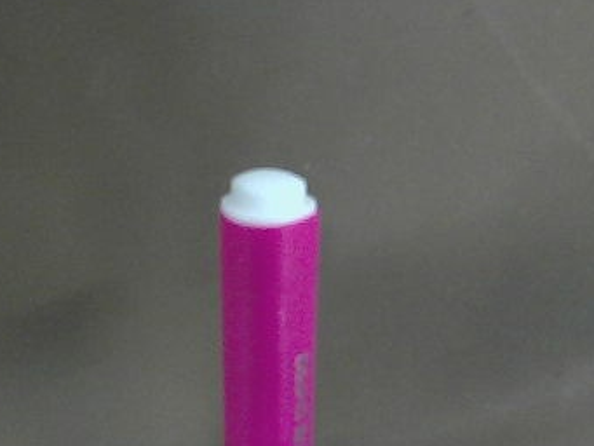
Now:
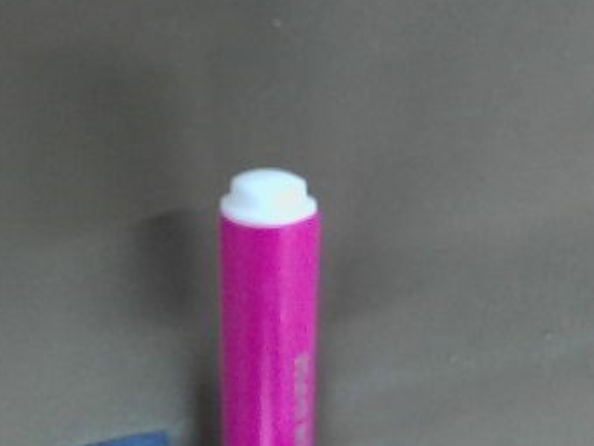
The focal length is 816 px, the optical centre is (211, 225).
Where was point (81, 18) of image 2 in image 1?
[137, 201]
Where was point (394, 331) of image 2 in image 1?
[413, 396]
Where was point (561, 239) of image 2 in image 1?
[533, 305]
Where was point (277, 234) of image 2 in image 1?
moved
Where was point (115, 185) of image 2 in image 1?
[179, 318]
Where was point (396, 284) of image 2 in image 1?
[408, 360]
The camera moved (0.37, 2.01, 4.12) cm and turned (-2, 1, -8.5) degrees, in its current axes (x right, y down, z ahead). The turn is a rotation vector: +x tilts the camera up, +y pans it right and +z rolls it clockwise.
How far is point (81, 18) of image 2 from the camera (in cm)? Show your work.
Match in image 1: (137, 201)
Lens distortion: small
With the camera's turn undone = (137, 201) rotated by (2, -1, 8.5) degrees = (129, 161)
Shift in y = 161 - 18 = 143 px
Pixels from centre = 161 - 225 = -64 px
Depth = (focal length * move down - pixels from centre * move ahead) / shift = (816 * 2.01 - (-64) * 4.12) / 143 = (1640.16 - (-263.68)) / 143 = 1903.84 / 143 = 13.3 cm
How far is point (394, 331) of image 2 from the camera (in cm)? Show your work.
Match in image 1: (413, 396)
Lens distortion: small
With the camera's turn undone = (413, 396) rotated by (2, -1, 8.5) degrees = (372, 393)
Shift in y = 393 - 331 = 62 px
Pixels from centre = 393 - 225 = 168 px
Depth = (focal length * move down - pixels from centre * move ahead) / shift = (816 * 2.01 - 168 * 4.12) / 62 = (1640.16 - 692.16) / 62 = 948 / 62 = 15.3 cm
